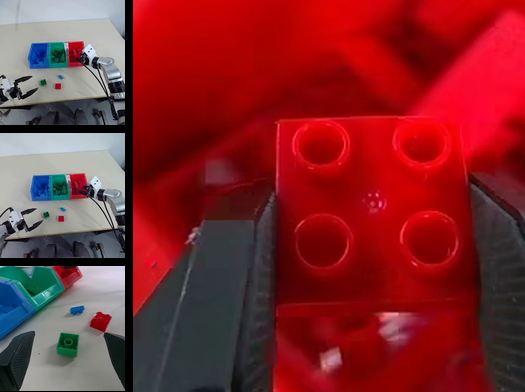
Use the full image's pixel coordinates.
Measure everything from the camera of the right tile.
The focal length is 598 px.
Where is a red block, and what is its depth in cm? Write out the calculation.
Position in the image: (371, 214)
Edge pixels: (374, 116), (377, 307)
Size in the image = sqrt((377 - 374)^2 + (307 - 116)^2) = 191 px
Actual size: about 3.0 cm
Depth = focal length * actual size / size in the image = 598 * 3.0 / 191 = 9.4 cm
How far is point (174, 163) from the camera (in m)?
0.146
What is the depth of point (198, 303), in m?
0.064
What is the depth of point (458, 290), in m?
0.087
